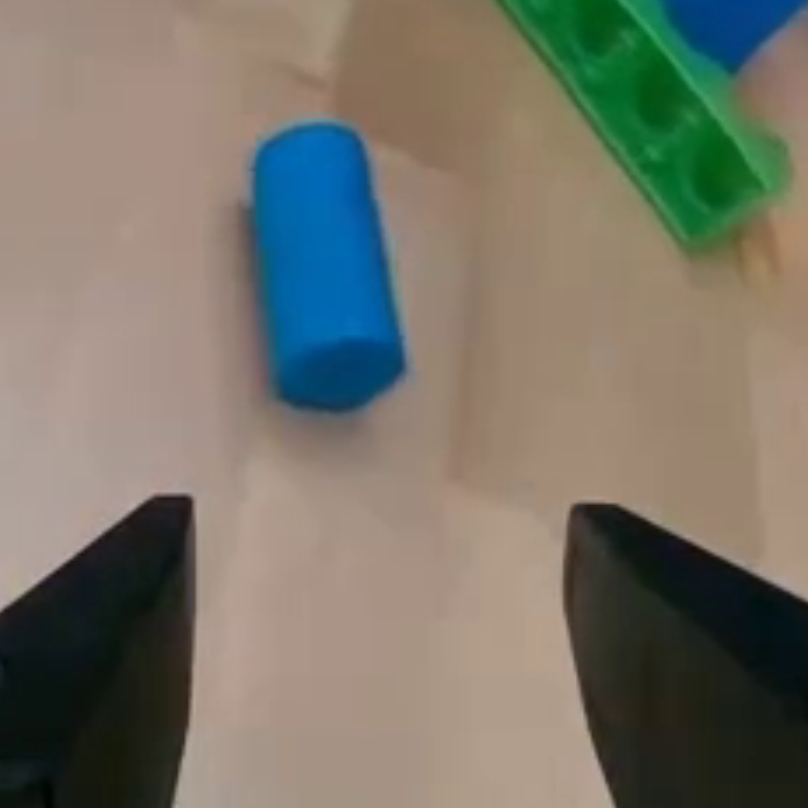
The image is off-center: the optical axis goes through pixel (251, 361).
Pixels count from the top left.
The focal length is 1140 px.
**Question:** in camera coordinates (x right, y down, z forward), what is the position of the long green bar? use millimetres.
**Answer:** (115, -92, 346)

